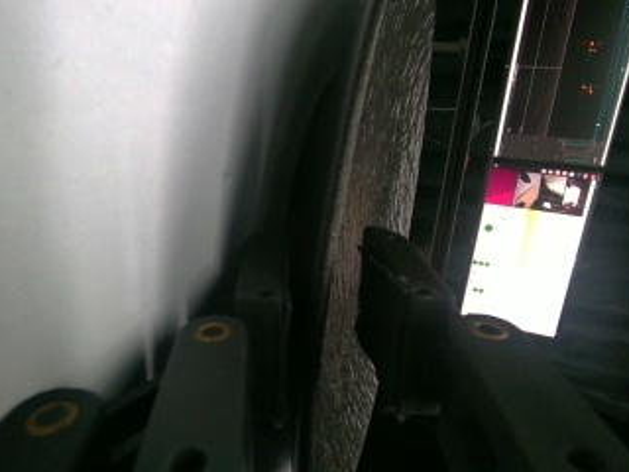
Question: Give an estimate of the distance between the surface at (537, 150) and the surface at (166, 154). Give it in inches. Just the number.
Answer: 68.0

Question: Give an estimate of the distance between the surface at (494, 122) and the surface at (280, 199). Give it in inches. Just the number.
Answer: 65.3

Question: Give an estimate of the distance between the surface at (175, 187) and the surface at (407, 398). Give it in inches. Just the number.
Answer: 2.1

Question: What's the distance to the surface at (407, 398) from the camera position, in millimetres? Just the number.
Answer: 75

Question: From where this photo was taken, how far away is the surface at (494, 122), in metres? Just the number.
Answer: 1.579

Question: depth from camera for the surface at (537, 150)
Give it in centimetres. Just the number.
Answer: 156.2

